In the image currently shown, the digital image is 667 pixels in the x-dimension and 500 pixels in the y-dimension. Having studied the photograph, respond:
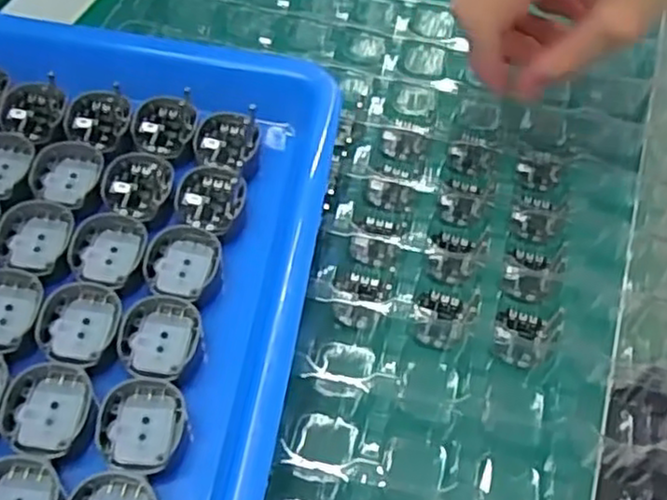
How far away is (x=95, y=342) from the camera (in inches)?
8.97

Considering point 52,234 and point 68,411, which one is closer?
point 68,411

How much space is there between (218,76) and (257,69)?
0.017 meters

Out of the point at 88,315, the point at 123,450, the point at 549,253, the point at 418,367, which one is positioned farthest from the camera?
the point at 549,253

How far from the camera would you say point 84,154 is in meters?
0.273

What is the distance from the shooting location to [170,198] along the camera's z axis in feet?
0.860

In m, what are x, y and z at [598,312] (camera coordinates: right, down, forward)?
(0.107, 0.025, 0.284)

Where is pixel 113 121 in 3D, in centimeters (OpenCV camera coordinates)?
(-8.7, -5.1, 28.0)

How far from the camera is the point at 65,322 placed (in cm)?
23.2

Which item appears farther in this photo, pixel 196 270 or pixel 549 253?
pixel 549 253

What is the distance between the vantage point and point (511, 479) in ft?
0.802

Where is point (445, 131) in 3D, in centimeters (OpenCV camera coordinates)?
(5.1, -5.4, 32.4)

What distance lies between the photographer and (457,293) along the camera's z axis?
287 mm

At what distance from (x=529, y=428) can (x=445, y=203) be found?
0.347 feet

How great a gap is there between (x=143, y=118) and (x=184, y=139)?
19 mm

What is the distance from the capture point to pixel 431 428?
25.3cm

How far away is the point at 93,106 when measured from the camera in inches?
11.22

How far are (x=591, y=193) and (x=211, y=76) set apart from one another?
6.87 inches

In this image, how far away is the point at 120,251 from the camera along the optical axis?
0.250 m

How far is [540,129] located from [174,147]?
17.6cm

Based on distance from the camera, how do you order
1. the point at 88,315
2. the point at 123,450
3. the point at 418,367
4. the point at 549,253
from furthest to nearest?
the point at 549,253, the point at 418,367, the point at 88,315, the point at 123,450

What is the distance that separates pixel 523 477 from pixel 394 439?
4.6 cm
